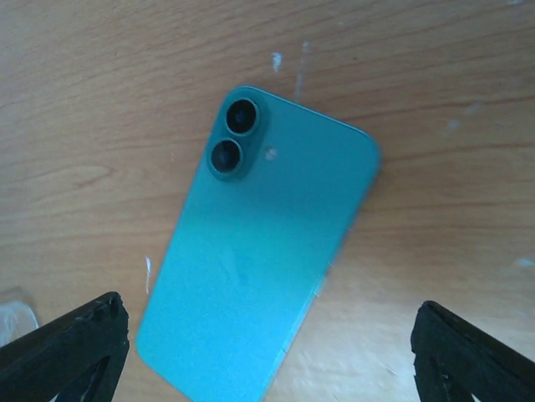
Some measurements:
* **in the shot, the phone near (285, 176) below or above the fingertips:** above
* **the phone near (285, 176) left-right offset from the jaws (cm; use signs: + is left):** -0.5
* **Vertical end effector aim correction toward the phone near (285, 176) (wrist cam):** up
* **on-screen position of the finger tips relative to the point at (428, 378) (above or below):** above
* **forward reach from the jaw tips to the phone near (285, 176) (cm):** 5.3
